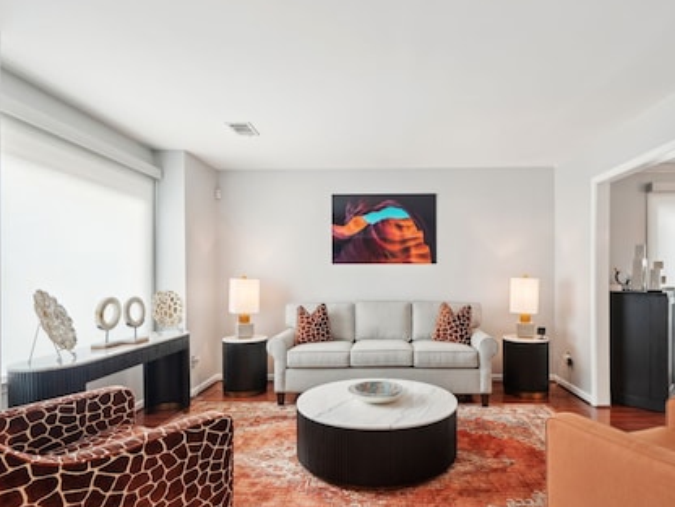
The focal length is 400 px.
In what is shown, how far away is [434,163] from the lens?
4.32 m

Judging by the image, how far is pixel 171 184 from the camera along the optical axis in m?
4.14

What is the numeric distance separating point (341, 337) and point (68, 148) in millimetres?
2854

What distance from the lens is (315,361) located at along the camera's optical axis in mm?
3727

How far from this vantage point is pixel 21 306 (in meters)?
2.72

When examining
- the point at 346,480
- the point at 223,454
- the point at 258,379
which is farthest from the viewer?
the point at 258,379

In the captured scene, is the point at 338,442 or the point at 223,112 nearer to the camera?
the point at 338,442

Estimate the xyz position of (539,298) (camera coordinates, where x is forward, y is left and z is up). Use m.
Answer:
(4.28, -2.33, -0.52)

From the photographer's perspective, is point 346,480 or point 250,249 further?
point 250,249

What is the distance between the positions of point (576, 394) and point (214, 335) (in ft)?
12.9

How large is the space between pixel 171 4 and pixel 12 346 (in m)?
2.21

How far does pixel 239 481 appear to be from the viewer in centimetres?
232

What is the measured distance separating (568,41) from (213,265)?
3.93 m

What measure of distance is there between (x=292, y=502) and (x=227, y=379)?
6.90 ft

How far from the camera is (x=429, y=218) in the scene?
4.50 meters

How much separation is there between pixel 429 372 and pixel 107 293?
113 inches

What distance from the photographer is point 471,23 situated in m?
1.90

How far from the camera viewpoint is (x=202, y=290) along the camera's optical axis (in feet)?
14.4

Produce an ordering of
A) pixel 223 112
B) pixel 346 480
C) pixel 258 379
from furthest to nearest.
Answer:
pixel 258 379 > pixel 223 112 > pixel 346 480

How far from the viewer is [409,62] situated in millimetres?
2276

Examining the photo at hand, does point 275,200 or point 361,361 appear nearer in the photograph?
point 361,361

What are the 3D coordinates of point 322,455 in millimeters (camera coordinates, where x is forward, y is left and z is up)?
(2224, 76, -1162)

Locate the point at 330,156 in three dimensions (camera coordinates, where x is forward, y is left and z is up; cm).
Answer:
(420, 5, 99)
